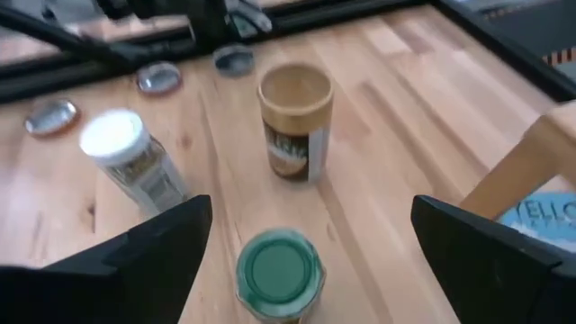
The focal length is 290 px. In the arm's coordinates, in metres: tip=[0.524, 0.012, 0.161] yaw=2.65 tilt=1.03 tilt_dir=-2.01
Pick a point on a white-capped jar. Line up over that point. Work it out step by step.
White-capped jar: at (124, 149)
Going straight down, the gripper lands at: (315, 261)
Offset right in the picture ≈ -0.129 m
Offset up in the picture ≈ 0.080 m
Picture right, in the arm's axes = (cos(yaw), sin(yaw)) = (cos(2.65), sin(2.65)) = (-0.882, 0.472)
Picture up, in the arm's axes = (-sin(yaw), cos(yaw)) = (-0.472, -0.882)
Move = offset right × picture right + offset up × picture up = -0.129 × (-0.882, 0.472) + 0.080 × (-0.472, -0.882) = (0.076, -0.131) m
New position = tip + move = (0.524, 0.012) + (0.076, -0.131) = (0.600, -0.119) m
Distance to move = √(0.076² + (-0.131)²) = 0.151 m
Lined up before the move (within 0.02 m)? 0.151 ≥ 0.02, so no
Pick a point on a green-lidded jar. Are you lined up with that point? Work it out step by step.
Green-lidded jar: at (281, 274)
Going straight down, the gripper lands at: (315, 261)
Offset right in the picture ≈ -0.017 m
Offset up in the picture ≈ -0.006 m
Picture right, in the arm's axes = (cos(yaw), sin(yaw)) = (cos(2.65), sin(2.65)) = (-0.882, 0.472)
Picture up, in the arm's axes = (-sin(yaw), cos(yaw)) = (-0.472, -0.882)
Move = offset right × picture right + offset up × picture up = -0.017 × (-0.882, 0.472) + (-0.006) × (-0.472, -0.882) = (0.018, -0.003) m
New position = tip + move = (0.524, 0.012) + (0.018, -0.003) = (0.542, 0.009) m
Distance to move = √(0.018² + (-0.003)²) = 0.018 m
Lined up (within 0.02 m)? 0.018 < 0.02, so yes
